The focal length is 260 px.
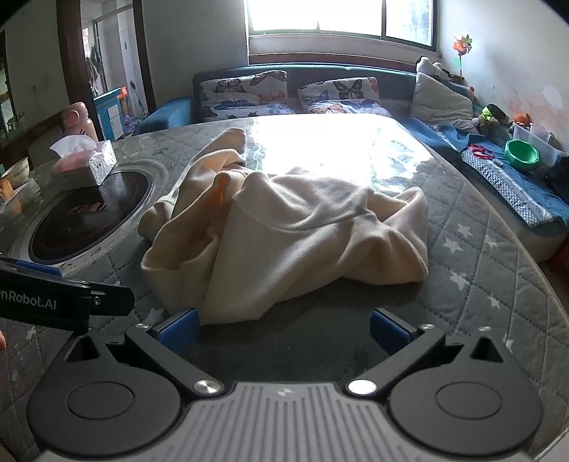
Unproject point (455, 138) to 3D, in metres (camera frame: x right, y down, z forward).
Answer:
(1.151, -0.719, 1.405)

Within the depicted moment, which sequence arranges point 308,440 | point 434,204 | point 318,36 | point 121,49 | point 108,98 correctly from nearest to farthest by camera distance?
1. point 308,440
2. point 434,204
3. point 318,36
4. point 108,98
5. point 121,49

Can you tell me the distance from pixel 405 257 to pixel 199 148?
1.315 feet

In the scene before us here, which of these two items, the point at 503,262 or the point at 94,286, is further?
the point at 503,262

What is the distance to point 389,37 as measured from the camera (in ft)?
6.530

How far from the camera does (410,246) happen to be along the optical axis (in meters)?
0.192

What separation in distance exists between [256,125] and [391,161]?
296 mm

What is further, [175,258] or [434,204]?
[434,204]

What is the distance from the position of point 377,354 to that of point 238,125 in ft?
1.722

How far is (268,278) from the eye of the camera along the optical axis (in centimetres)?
18.3

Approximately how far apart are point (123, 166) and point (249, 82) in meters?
1.444

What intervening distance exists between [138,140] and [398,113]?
190.6 centimetres

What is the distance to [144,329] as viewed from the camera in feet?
0.285

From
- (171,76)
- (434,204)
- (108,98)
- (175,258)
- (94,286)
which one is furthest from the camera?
(108,98)

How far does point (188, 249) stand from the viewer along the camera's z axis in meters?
0.194

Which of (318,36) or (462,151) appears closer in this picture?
(462,151)

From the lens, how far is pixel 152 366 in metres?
0.067

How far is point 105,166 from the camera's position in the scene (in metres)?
0.400

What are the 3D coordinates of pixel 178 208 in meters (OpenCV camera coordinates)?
(-0.089, -0.032, 0.212)

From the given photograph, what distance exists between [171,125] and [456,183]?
1.314 metres

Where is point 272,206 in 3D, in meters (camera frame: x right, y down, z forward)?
(-0.009, -0.032, 0.211)

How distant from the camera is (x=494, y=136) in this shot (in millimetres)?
1416

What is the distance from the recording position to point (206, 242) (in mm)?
196
